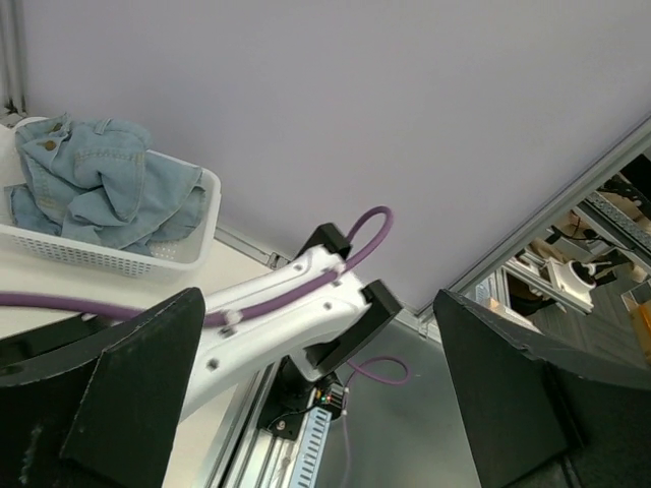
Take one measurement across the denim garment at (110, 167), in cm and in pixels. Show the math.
True size ≈ 20.9 cm
Edge pixels: (95, 243), (120, 121)
Size in pixels = √((120 - 95)² + (243 - 121)²) = 125 px
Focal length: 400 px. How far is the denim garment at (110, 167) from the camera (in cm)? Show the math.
Distance = focal length · true size / size in pixels = 400 · 20.9 / 125 = 66.9 cm
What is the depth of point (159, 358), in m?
0.11
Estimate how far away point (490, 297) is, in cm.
102.5
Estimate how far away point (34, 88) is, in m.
0.82
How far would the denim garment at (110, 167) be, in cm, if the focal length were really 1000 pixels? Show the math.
Distance = focal length · true size / size in pixels = 1000 · 20.9 / 125 = 167.2 cm
